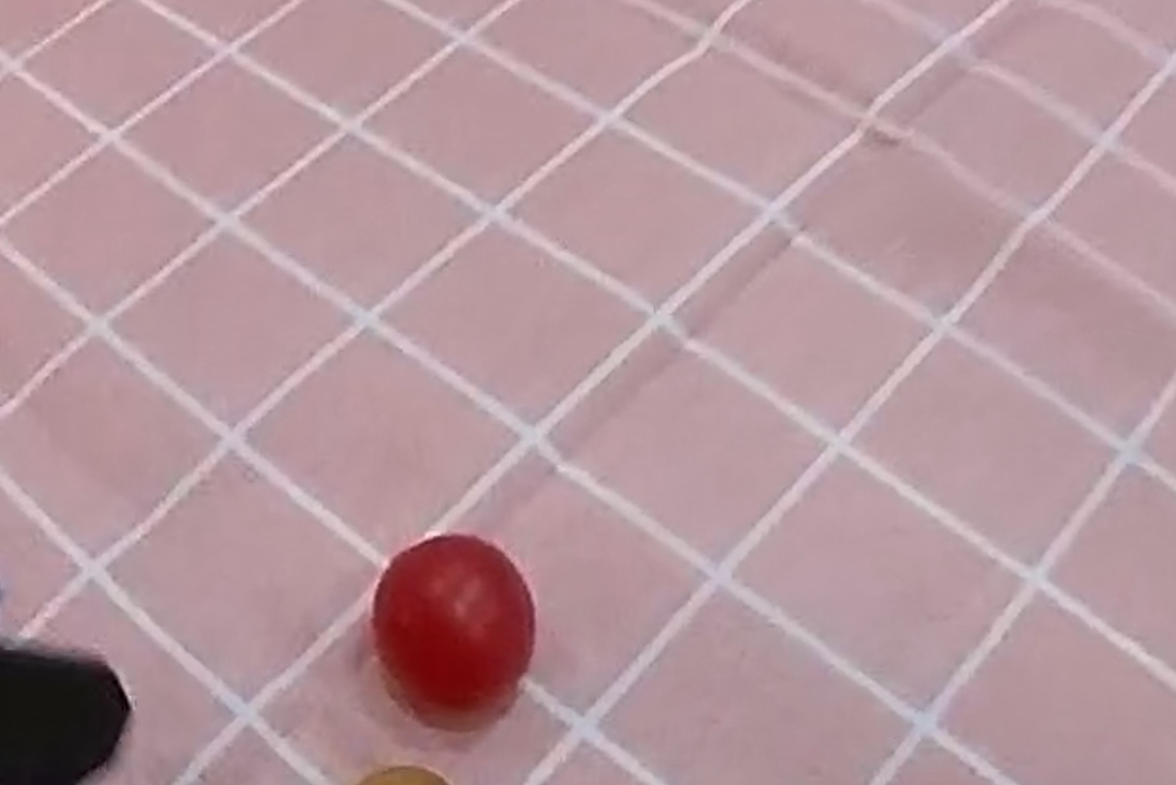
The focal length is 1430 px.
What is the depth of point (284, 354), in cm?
27.6
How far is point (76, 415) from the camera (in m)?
0.269
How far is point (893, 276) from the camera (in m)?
0.285
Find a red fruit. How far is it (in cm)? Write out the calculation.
Pixel: (456, 626)
Edge pixels: (412, 544), (497, 715)
Span in pixels = √((497 - 412)² + (715 - 544)²) = 191 px
Physical span ≈ 3.2 cm
Depth = focal length · physical span / span in pixels = 1430 · 3.2 / 191 = 24.0 cm
